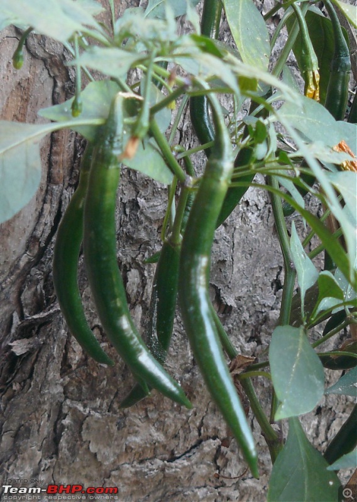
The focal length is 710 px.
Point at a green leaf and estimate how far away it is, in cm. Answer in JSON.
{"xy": [98, 108], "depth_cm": 24.0}
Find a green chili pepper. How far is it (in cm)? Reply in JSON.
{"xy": [200, 287], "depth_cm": 22.0}
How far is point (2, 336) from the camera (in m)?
0.349
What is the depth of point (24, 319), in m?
0.352
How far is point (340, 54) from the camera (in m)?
0.334
